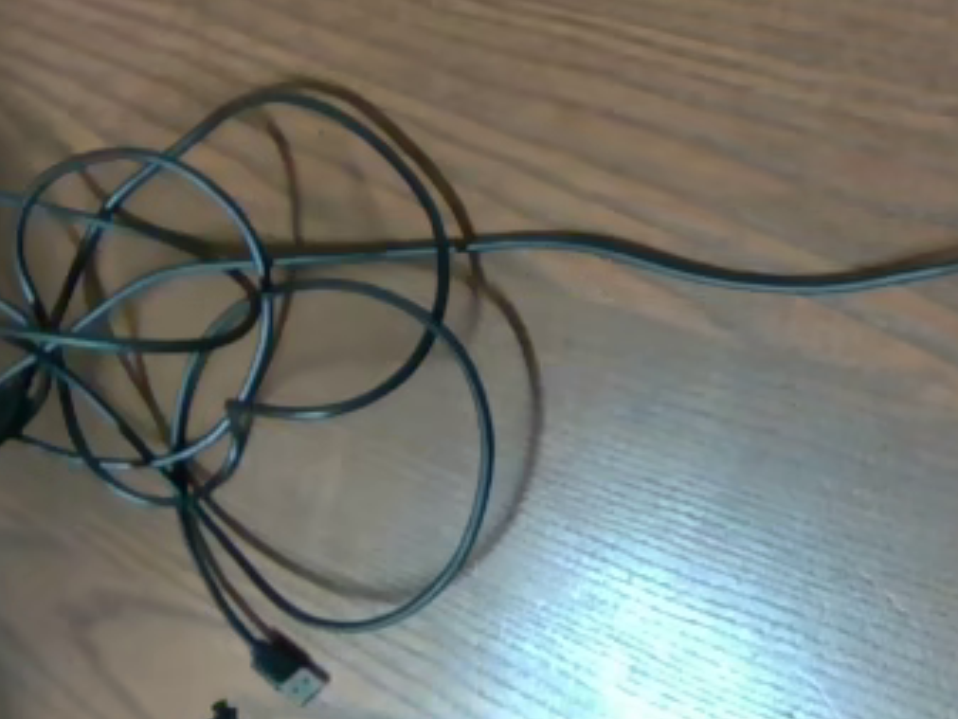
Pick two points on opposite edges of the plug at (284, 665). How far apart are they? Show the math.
Physical size ~ 3.4 cm
Edge pixels: (260, 640), (314, 695)
Apparent size = sqrt((314 - 260)**2 + (695 - 640)**2) = 77 px
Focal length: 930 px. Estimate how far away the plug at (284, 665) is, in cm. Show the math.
Distance from the camera = focal length * physical size / apparent size = 930 * 3.4 / 77 = 41.1 cm
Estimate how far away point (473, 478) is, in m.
0.352
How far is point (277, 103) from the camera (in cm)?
36.5
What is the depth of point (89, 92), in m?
0.400
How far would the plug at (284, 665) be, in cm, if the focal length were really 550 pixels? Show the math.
Distance from the camera = focal length * physical size / apparent size = 550 * 3.4 / 77 = 24.3 cm
